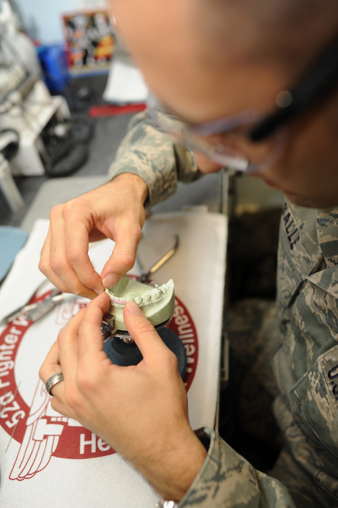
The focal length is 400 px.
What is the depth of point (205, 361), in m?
0.418
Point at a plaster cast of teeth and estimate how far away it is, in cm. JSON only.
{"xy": [143, 298], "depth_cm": 37.3}
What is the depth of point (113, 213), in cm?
44.1
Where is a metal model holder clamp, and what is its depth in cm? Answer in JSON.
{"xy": [119, 332], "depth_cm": 36.8}
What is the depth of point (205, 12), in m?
0.212
